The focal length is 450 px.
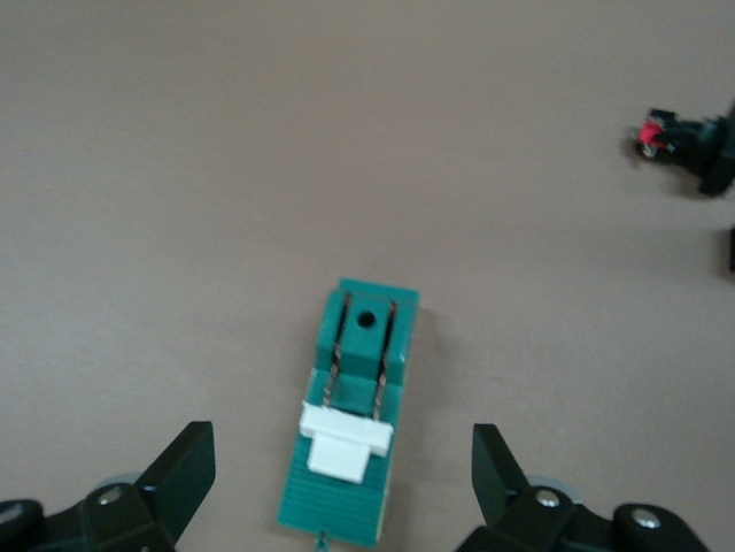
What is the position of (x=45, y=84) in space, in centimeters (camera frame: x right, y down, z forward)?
(-25.0, -15.1, 33.9)

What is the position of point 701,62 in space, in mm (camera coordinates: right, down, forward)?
(245, -162, 328)

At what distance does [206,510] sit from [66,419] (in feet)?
0.30

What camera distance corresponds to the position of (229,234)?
280mm

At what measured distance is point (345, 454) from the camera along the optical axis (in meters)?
0.18

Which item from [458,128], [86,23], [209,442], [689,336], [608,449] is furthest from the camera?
[86,23]

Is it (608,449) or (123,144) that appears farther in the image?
(123,144)

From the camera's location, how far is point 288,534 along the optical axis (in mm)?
210

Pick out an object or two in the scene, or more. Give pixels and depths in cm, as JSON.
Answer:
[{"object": "white lever", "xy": [342, 443], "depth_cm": 18.4}, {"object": "switch", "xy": [365, 345], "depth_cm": 19.9}]

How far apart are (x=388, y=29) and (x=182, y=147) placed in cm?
18.7

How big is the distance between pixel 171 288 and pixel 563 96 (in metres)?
0.30

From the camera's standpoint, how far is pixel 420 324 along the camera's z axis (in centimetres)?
25.1

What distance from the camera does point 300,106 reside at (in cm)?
32.2

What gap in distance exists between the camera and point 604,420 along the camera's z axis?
0.23 metres

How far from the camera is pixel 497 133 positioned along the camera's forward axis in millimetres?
306

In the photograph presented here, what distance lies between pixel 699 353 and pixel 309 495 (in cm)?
21.8

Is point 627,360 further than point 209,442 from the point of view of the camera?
Yes

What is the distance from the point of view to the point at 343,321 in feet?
0.69
